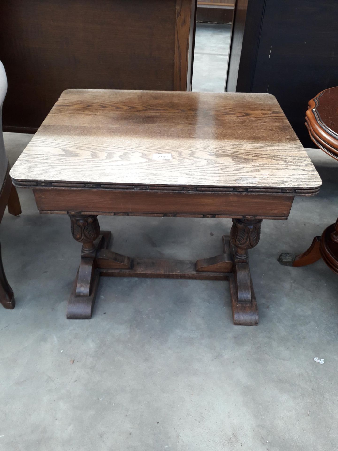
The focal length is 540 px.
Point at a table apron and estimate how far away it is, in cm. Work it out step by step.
Location: (163, 204)
Edge pixels: (35, 198), (291, 205)
Apparent size = sqrt((291 - 35)**2 + (205 - 198)**2) = 256 px
True size ~ 66.7 cm
Distance = focal length * true size / apparent size = 540 * 66.7 / 256 = 140.7 cm
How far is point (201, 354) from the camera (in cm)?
158.1
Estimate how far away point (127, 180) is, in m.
1.314
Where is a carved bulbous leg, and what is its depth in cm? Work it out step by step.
Location: (241, 270)
Edge pixels: (243, 324), (244, 219)
Apparent size = sqrt((244 - 243)**2 + (324 - 219)**2) = 105 px
True size ~ 32.6 cm
Distance = focal length * true size / apparent size = 540 * 32.6 / 105 = 167.7 cm
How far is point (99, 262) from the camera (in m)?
1.756
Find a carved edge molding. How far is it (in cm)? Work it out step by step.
Location: (174, 188)
Edge pixels: (14, 183), (318, 190)
Apparent size = sqrt((318 - 14)**2 + (190 - 183)**2) = 304 px
True size ~ 75.3 cm
Distance = focal length * true size / apparent size = 540 * 75.3 / 304 = 133.8 cm
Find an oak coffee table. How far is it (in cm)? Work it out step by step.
Location: (166, 177)
Edge pixels: (10, 173), (319, 181)
Apparent size = sqrt((319 - 10)**2 + (181 - 173)**2) = 309 px
True size ~ 82.7 cm
Distance = focal length * true size / apparent size = 540 * 82.7 / 309 = 144.5 cm
